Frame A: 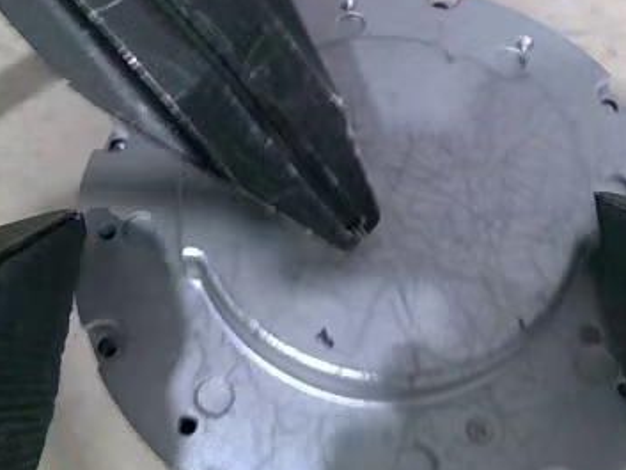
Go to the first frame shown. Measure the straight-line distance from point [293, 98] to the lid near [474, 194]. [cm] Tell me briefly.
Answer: Approximately 3.1 cm.
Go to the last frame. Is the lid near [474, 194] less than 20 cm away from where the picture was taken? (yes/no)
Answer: Yes
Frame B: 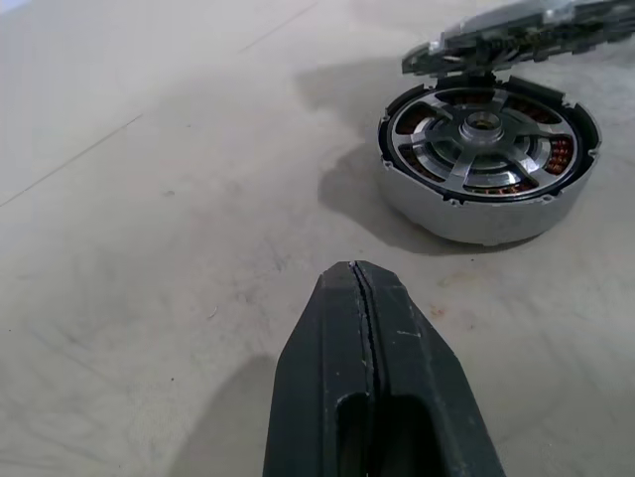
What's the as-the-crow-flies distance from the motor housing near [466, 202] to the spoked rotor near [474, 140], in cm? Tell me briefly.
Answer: Straight line: 3.6 cm.
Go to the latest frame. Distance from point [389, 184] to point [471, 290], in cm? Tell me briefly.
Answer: Around 5.6 cm.
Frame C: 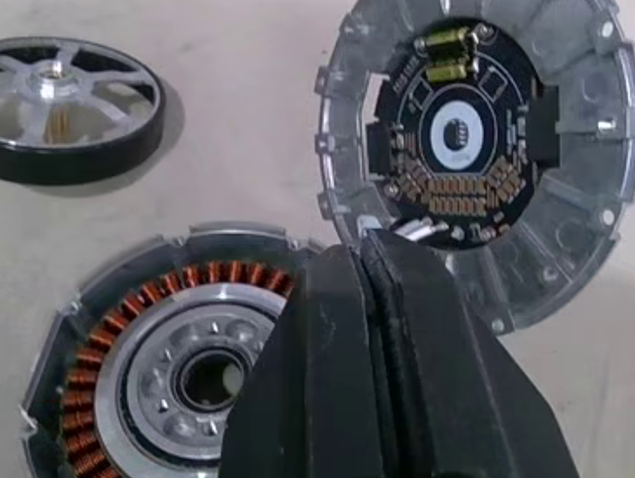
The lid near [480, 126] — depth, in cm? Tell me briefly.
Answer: Depth: 15.1 cm.
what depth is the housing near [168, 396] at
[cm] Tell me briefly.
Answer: The camera is 16.6 cm from the housing near [168, 396].
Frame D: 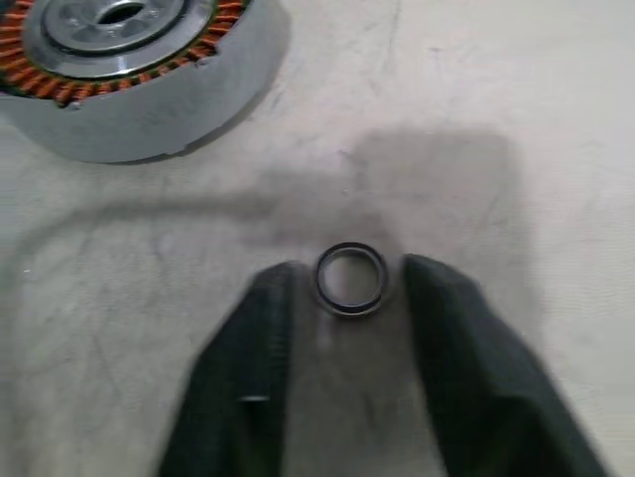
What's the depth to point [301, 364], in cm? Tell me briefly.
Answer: That's 9.7 cm.
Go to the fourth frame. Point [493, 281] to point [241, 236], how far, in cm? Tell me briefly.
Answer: I'd say 7.0 cm.
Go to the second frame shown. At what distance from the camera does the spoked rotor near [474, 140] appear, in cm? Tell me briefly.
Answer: I'd say 16.8 cm.
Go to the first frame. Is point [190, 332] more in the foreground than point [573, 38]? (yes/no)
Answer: Yes
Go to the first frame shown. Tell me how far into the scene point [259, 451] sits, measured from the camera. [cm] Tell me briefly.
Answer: 9.2 cm.
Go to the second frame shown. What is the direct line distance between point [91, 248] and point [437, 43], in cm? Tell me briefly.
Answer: Straight line: 19.5 cm.
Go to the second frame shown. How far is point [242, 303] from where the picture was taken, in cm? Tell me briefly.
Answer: Depth: 17.0 cm.
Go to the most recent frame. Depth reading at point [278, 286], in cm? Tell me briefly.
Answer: Roughly 8.2 cm.
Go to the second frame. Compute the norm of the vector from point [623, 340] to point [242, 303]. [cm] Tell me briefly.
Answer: I get 14.6 cm.
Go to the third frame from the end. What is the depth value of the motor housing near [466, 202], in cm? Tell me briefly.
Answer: 14.9 cm, roughly.
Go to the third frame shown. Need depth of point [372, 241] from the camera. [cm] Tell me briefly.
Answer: The depth is 9.4 cm.
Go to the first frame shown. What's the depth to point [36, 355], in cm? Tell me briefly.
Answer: It's 8.1 cm away.
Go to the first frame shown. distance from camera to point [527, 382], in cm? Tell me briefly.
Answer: The depth is 9.5 cm.
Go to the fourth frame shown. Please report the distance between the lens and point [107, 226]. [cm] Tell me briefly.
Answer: I'd estimate 11.7 cm.
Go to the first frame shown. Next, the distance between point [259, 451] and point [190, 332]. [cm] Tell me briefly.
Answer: Roughly 1.8 cm in a straight line.
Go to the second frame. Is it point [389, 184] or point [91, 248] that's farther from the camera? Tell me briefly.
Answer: It's point [91, 248].
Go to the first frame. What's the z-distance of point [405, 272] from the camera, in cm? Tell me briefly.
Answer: Maybe 9.6 cm.
